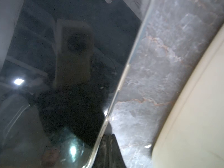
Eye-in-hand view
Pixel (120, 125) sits 0.097 metres from the camera.
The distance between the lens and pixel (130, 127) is 0.104 metres.
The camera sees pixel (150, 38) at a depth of 0.076 metres.
